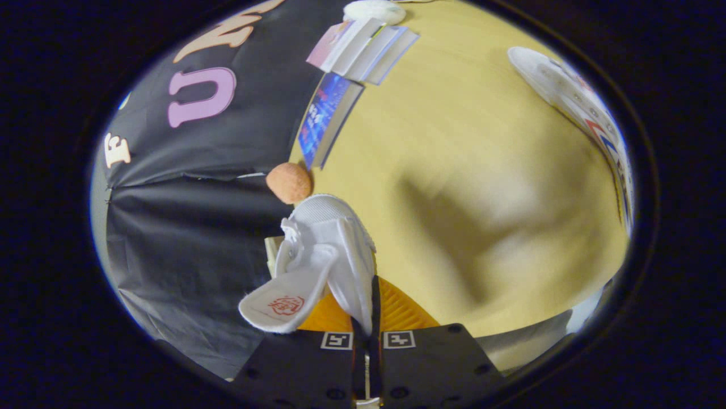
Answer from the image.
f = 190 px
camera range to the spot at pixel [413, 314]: 8.8 centimetres.
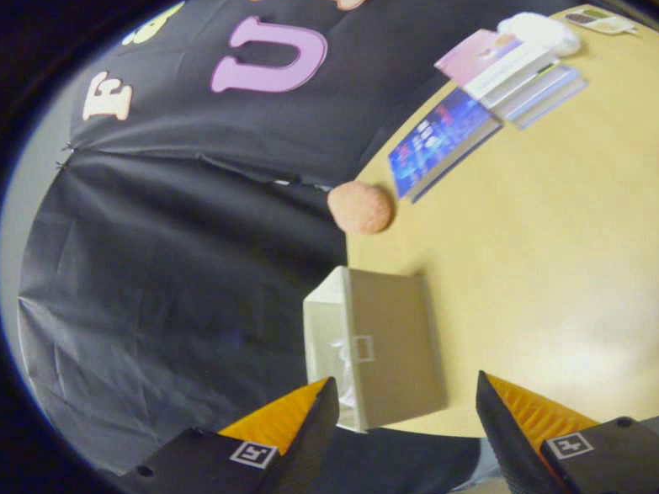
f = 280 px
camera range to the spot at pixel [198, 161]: 92.0 centimetres.
